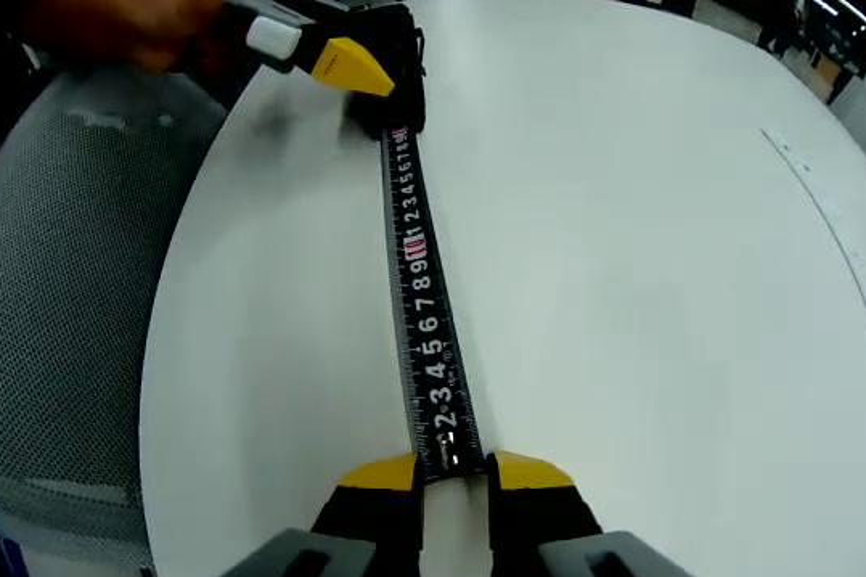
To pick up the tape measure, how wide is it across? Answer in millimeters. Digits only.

24

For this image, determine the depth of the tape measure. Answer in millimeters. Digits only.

126

